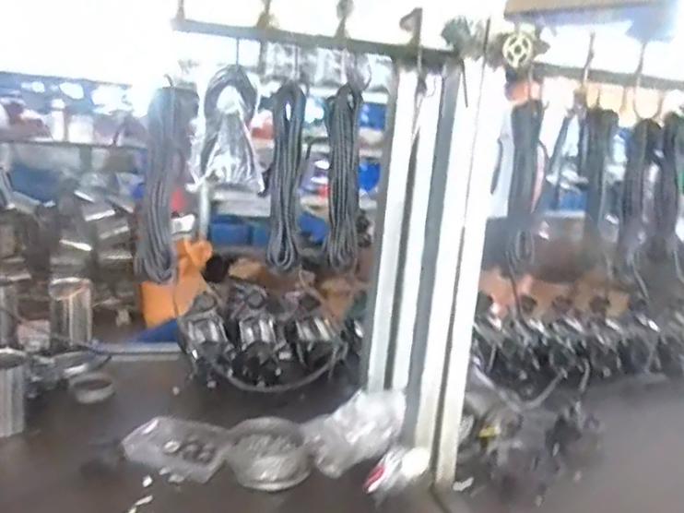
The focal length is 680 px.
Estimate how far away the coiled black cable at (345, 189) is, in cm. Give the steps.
Opposite edges: (344, 85), (340, 270)
Physical span: about 37.1 cm
Span in pixels = sqrt((344 - 340)^2 + (270 - 85)^2) = 185 px
Distance = focal length * physical span / span in pixels = 680 * 37.1 / 185 = 136.4 cm
